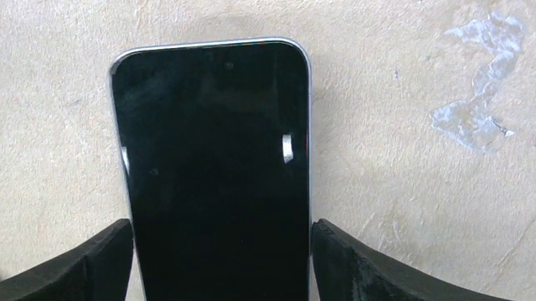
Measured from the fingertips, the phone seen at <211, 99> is 51 millimetres away.
